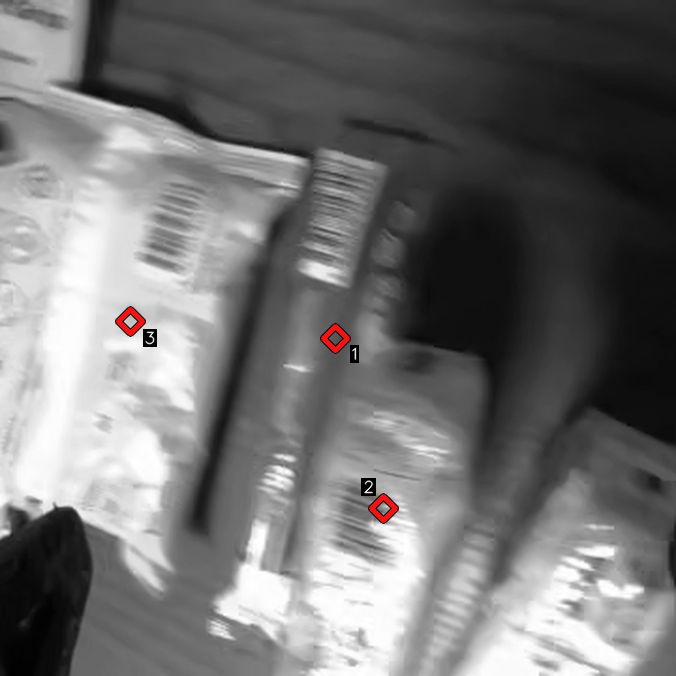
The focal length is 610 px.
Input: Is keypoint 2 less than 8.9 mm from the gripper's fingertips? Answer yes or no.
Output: No.
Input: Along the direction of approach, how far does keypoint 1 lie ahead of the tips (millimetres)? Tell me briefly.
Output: 72 mm.
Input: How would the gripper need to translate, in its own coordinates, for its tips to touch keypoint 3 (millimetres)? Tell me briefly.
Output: Approximately 65 mm left, 6 mm up and 79 mm forward.
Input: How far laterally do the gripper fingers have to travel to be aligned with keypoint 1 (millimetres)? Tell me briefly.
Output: Best guess: 9 mm left.
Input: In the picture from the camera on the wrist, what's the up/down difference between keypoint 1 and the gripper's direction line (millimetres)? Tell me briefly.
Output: Target offset 4 mm up.
